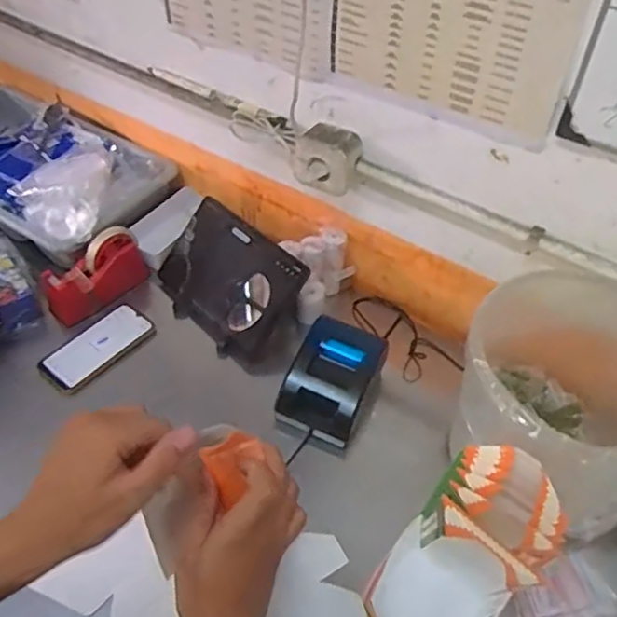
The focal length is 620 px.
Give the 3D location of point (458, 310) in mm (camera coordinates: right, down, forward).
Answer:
(235, 4, 971)

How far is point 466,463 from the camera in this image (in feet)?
1.879

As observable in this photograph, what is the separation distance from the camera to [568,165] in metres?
0.714

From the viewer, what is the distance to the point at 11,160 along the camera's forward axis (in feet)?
3.651

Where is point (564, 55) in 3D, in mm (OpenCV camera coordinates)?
(266, -263, 644)

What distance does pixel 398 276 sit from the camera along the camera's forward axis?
101.0cm

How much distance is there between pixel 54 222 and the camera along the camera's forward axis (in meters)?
1.031

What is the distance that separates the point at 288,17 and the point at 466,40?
0.829 feet

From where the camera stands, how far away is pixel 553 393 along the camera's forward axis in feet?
2.852

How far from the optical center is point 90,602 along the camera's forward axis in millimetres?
712

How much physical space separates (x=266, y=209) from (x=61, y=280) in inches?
14.15

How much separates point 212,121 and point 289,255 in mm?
268

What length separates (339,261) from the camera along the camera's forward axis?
99.2 cm

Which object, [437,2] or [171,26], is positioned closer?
[437,2]

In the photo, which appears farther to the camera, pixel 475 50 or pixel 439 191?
pixel 439 191

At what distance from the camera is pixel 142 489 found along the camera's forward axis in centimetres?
41.4

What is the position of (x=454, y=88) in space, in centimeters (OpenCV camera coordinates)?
(17.4, -26.3, 73.9)

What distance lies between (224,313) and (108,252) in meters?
0.212

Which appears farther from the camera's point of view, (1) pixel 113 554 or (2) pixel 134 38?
(2) pixel 134 38

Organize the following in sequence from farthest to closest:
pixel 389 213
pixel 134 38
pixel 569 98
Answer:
pixel 134 38 > pixel 389 213 > pixel 569 98

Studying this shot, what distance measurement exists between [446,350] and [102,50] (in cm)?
78.8

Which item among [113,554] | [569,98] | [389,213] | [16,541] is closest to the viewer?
[16,541]

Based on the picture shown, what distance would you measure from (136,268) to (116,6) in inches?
16.71
